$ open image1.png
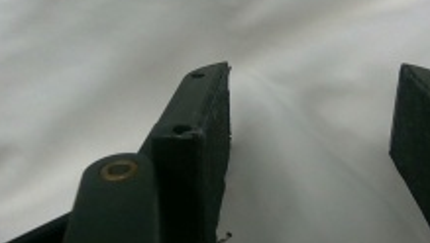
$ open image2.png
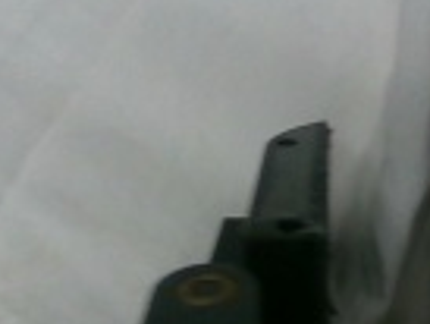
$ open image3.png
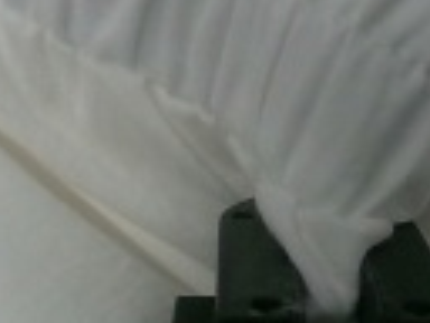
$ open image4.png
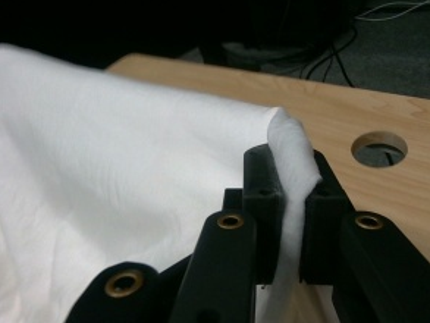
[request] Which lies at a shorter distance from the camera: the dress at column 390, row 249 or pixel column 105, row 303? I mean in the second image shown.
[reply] The dress at column 390, row 249
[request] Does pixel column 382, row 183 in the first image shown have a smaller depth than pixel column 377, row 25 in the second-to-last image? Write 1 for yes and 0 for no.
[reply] 0
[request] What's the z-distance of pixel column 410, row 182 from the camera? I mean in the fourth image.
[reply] Approx. 25.2cm
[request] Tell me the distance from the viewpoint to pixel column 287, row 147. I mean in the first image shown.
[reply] Approx. 15.7cm
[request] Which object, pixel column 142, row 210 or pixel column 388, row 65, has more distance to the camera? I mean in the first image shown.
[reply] Pixel column 388, row 65
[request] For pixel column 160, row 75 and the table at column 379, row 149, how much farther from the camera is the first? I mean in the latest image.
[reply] Approx. 25.7cm
